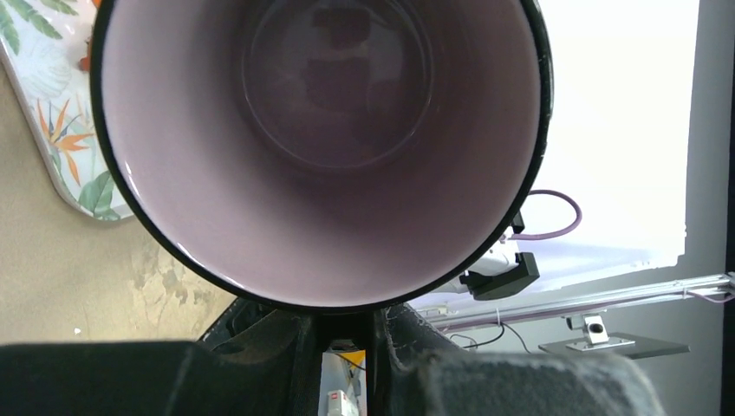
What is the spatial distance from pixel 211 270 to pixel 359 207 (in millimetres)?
54

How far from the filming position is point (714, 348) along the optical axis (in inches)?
89.46

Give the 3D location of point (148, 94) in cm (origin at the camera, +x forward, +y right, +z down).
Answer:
(8.4, -5.1, -2.7)

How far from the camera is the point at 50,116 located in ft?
1.053

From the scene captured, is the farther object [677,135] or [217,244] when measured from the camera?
[677,135]

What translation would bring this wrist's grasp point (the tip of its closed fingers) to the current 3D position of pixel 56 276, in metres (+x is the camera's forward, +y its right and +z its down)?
(0.157, -0.254, 0.029)

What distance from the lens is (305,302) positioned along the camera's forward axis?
0.286 feet

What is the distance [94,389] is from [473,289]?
52.4 centimetres

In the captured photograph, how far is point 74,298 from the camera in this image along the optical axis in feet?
1.037

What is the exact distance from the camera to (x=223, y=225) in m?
0.096

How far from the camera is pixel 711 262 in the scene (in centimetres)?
222.8

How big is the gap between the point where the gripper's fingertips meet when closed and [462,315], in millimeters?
800

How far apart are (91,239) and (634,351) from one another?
928mm

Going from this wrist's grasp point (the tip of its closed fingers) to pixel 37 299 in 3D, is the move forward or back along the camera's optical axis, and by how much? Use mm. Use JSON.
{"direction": "forward", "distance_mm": 140}

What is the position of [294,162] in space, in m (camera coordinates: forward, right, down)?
(0.137, -0.029, -0.018)

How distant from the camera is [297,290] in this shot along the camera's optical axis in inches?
3.55

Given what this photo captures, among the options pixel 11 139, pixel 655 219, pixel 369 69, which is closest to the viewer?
pixel 369 69

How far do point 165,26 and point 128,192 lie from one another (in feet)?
0.127

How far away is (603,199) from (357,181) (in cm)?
93.0

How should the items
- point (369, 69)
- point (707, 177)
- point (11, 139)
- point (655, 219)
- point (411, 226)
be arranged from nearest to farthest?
1. point (411, 226)
2. point (369, 69)
3. point (11, 139)
4. point (655, 219)
5. point (707, 177)

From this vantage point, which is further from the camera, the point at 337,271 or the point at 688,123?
the point at 688,123

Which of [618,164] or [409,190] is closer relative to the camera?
[409,190]

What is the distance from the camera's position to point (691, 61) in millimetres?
780

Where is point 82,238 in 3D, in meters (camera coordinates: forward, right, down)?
(0.335, -0.264, 0.025)

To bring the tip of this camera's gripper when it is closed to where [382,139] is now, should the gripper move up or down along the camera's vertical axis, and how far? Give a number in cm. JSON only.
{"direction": "up", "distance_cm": 5.2}

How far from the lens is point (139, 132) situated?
0.081m

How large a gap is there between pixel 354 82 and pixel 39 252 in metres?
0.316
